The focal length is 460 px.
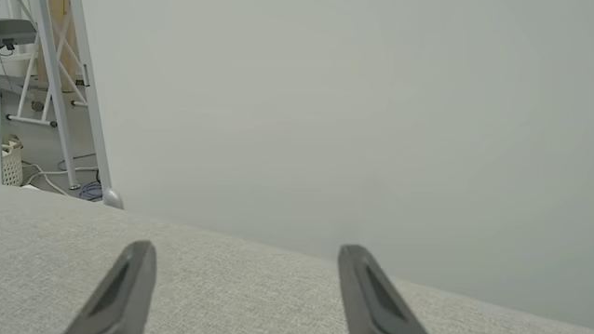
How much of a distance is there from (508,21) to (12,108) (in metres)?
2.817

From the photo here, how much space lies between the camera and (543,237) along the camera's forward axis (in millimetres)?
480

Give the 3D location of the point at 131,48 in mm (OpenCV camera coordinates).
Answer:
(-239, -171, 651)

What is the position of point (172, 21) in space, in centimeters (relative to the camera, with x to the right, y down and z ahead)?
(-16.4, -19.1, 60.4)

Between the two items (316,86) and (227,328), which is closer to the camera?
(227,328)

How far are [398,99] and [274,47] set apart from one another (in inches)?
6.08

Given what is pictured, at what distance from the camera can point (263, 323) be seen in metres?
0.254

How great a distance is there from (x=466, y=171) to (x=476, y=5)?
0.157 m

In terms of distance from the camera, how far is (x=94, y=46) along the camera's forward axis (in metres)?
0.686

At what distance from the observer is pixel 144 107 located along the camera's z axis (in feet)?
2.211

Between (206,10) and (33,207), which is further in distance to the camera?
(206,10)

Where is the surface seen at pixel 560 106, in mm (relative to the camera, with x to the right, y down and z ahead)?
(229, -52, 442)

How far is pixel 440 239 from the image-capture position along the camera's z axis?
52.7cm

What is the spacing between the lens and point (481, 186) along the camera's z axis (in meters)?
0.492

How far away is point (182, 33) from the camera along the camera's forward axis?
602 millimetres

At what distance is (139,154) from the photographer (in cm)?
71.4

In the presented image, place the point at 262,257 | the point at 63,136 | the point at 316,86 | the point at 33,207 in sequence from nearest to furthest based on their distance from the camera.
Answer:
the point at 262,257
the point at 33,207
the point at 316,86
the point at 63,136

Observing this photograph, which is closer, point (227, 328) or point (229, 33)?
point (227, 328)

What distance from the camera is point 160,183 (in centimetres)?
71.0

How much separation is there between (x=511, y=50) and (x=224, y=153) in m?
0.352

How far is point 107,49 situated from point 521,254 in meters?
0.606

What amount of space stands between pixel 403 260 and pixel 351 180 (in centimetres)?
11.4

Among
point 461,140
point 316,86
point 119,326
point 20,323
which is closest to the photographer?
point 119,326
